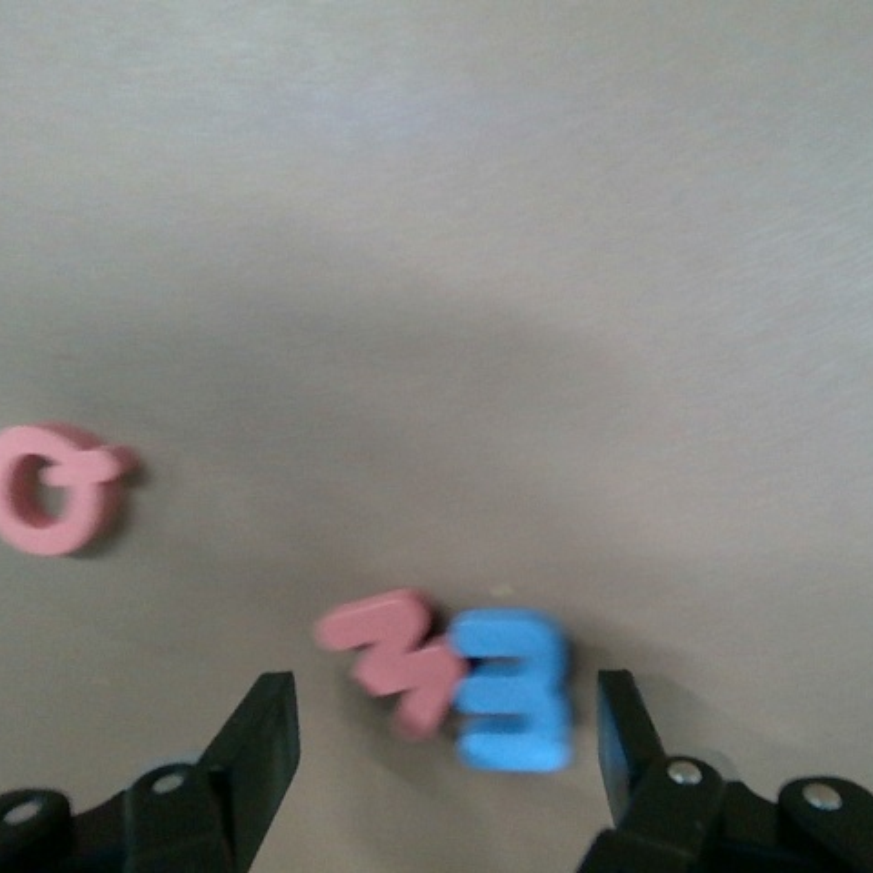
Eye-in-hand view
I want to know the distance between the gripper fingertips and the blue letter at (510, 692). Report lengths in cm.

1.6 centimeters.

Which is nearer the gripper: the red zigzag letter at (397, 659), or the red round letter at (44, 490)?
A. the red round letter
B. the red zigzag letter

B

